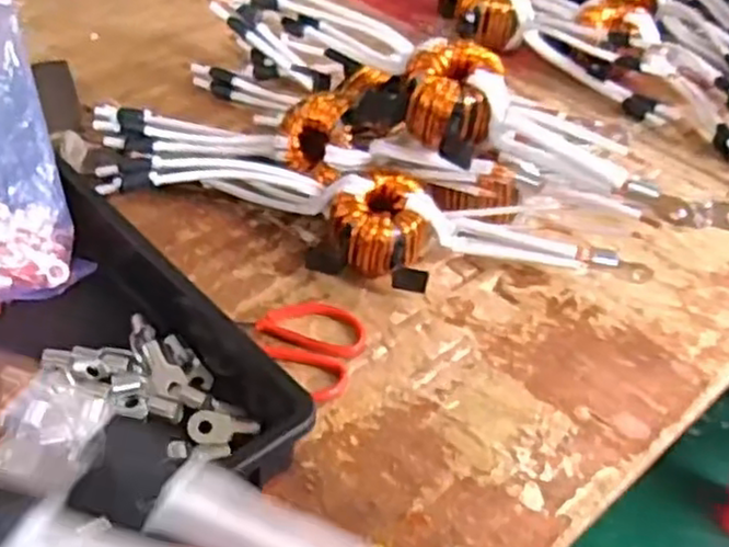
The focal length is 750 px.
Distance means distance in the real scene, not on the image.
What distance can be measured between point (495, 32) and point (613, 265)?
0.44 m

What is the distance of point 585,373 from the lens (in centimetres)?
57.9

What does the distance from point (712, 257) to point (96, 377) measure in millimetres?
534

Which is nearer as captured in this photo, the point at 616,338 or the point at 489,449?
the point at 489,449

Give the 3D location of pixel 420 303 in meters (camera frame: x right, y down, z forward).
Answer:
(0.045, 0.027, 0.627)

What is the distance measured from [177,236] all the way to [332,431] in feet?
0.83

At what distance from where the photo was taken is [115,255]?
644 millimetres

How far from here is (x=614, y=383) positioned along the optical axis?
571 millimetres

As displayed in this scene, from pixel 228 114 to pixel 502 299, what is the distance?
38.9 centimetres

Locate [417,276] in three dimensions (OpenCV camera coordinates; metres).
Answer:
(0.041, 0.006, 0.610)

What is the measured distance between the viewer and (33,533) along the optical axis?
0.761ft

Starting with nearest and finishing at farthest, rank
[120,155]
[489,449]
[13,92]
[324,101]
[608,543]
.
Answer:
[489,449] → [13,92] → [324,101] → [120,155] → [608,543]

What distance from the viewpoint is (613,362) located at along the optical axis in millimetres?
589

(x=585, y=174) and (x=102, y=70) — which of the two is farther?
(x=102, y=70)

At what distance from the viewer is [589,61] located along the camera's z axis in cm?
91.6

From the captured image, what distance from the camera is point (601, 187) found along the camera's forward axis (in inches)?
23.33

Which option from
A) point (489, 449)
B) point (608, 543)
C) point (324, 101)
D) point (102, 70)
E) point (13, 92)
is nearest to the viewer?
point (489, 449)

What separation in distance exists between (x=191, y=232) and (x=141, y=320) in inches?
5.14

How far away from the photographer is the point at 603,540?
47.57 inches

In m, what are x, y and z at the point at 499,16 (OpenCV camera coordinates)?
(0.158, -0.299, 0.945)

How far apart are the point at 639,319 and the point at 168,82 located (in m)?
0.58

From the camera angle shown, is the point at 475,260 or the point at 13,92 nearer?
the point at 13,92

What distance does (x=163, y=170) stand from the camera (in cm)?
66.1
